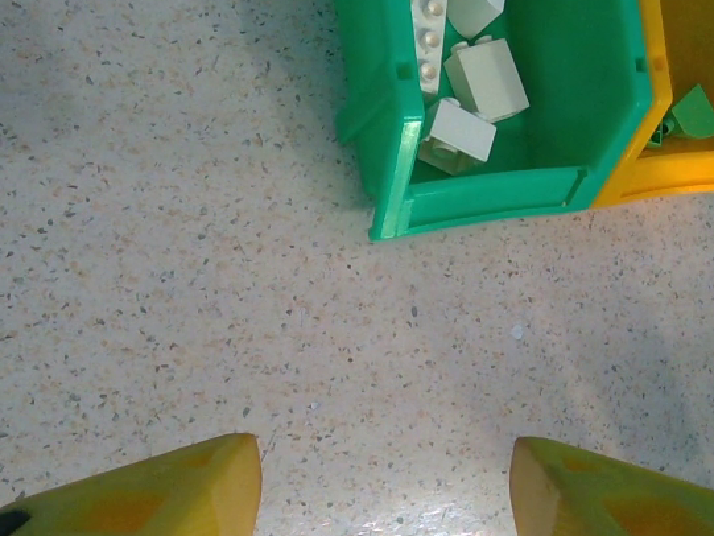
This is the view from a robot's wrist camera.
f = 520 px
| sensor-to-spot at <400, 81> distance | 18.4 centimetres |
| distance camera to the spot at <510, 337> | 28.1 centimetres |
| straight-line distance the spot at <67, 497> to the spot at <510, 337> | 24.6 centimetres |
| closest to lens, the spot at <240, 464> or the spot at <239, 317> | the spot at <240, 464> |
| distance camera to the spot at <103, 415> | 21.7 centimetres |
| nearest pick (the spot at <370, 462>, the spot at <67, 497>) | the spot at <67, 497> |
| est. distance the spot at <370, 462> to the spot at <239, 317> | 9.6 centimetres |
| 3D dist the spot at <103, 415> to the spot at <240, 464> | 16.5 centimetres |
